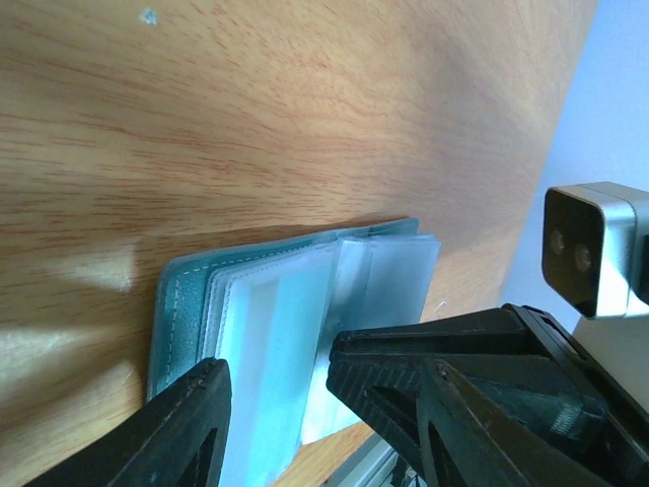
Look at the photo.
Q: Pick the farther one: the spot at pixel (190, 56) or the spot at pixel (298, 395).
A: spot at pixel (298, 395)
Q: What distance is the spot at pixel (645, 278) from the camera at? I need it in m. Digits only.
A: 0.123
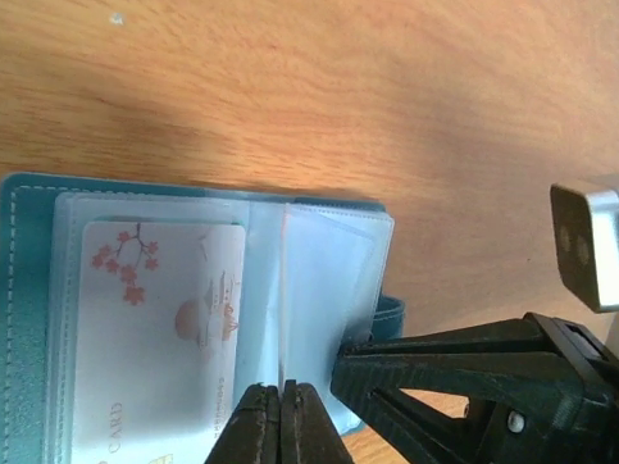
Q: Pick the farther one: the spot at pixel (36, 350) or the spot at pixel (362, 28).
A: spot at pixel (362, 28)
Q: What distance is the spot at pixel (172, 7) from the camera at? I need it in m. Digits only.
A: 0.141
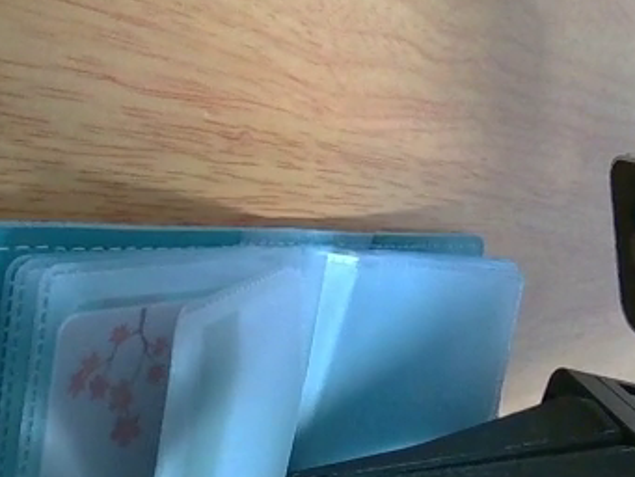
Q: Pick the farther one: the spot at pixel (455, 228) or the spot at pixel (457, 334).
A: spot at pixel (455, 228)
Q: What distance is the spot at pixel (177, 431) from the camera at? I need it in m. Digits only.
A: 0.105
